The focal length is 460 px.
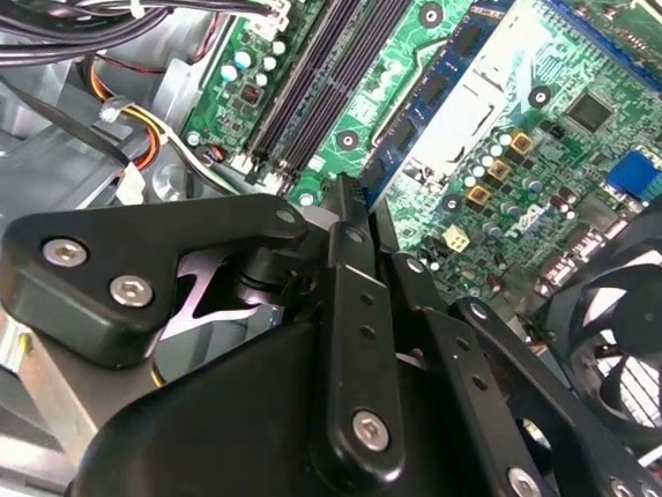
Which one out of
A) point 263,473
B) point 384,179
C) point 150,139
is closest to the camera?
point 263,473

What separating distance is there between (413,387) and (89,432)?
56 millimetres

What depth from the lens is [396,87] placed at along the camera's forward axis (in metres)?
0.24

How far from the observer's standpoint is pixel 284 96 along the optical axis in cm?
23.4

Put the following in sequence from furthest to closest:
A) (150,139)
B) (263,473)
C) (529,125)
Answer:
(529,125)
(150,139)
(263,473)

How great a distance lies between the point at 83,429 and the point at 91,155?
15.2 cm

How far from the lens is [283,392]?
2.92 inches

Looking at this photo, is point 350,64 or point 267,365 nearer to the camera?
point 267,365

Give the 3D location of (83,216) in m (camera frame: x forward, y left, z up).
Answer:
(0.082, 0.045, 0.006)

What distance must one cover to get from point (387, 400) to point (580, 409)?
0.184 feet

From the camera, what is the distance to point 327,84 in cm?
23.4

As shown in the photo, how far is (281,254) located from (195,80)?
6.74 inches

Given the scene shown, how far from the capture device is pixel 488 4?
5.62 inches

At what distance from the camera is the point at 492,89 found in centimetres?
23.7

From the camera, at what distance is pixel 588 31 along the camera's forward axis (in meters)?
0.22

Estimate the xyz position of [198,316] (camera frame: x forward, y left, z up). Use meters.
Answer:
(0.104, 0.030, -0.015)

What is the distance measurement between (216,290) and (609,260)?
0.21 meters

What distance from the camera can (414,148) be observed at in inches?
5.93

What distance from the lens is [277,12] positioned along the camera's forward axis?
0.20 metres

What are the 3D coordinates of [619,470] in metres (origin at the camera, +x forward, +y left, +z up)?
(0.088, -0.055, -0.042)

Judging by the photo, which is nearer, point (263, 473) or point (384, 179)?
point (263, 473)

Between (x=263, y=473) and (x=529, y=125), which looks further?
(x=529, y=125)
